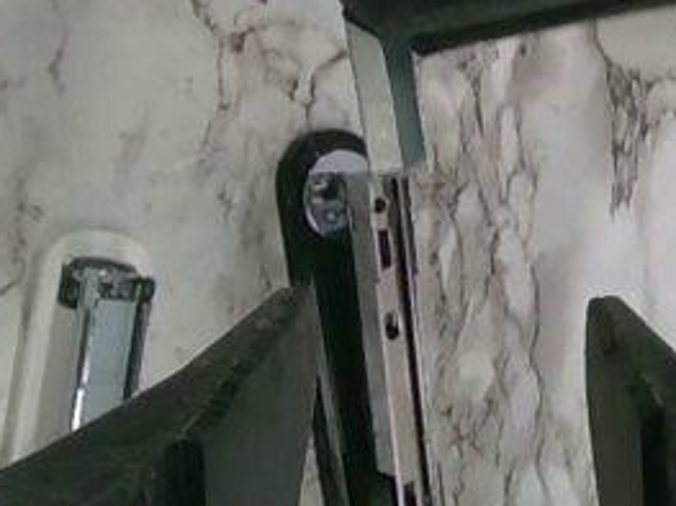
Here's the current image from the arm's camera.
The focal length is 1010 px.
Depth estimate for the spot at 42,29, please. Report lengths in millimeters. 282 millimeters
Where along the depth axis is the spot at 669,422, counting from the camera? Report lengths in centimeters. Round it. 9 centimeters
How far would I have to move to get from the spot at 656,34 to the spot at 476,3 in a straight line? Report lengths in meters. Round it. 0.23 meters
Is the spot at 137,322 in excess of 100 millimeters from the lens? Yes
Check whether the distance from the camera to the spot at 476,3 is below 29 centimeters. Yes
